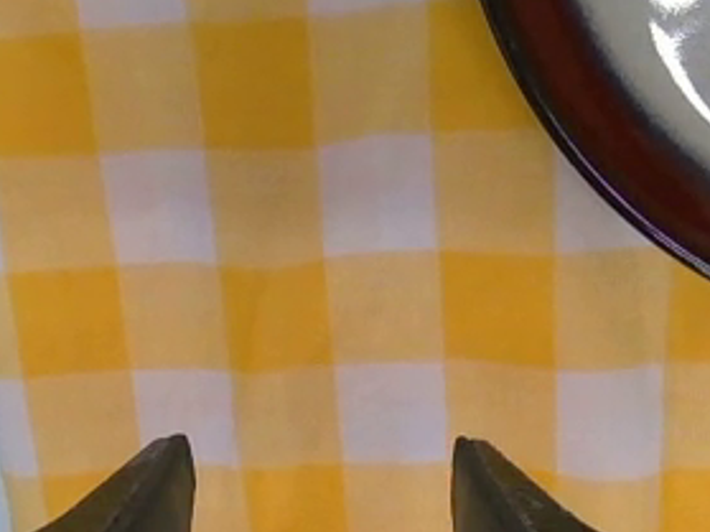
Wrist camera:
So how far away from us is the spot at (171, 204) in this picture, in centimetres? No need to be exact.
The depth is 21 centimetres.

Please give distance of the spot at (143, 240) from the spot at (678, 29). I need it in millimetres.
Around 115 millimetres.

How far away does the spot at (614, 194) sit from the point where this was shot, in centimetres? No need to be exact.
Looks like 19 centimetres.

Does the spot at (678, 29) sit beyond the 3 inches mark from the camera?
Yes

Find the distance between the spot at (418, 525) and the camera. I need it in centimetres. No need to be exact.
That's 23 centimetres.

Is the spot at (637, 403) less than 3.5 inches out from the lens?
No

